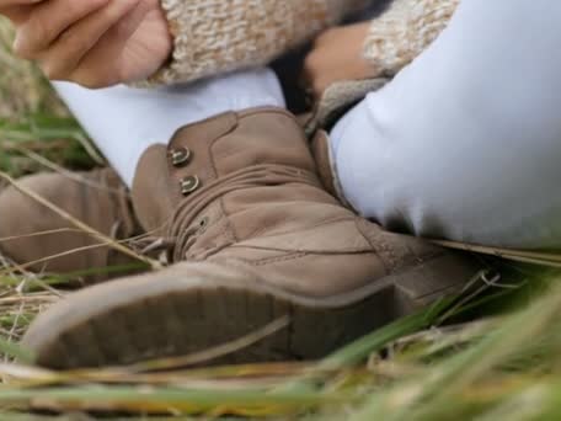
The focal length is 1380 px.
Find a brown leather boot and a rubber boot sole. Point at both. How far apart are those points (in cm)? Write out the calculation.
Brown leather boot: pixel (245, 256), depth: about 82.2 cm
Rubber boot sole: pixel (226, 316), depth: about 75.6 cm
Difference in the image plane: about 3.3 cm
Depth difference = 82.2 - 75.6 = 6.6 cm
Distance = sqrt(difference in the image plane^2 + depth difference^2) = sqrt(3.3^2 + 6.6^2) = 7.4 cm
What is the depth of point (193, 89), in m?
1.001
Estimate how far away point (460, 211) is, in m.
0.827
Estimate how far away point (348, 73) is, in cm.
99.2
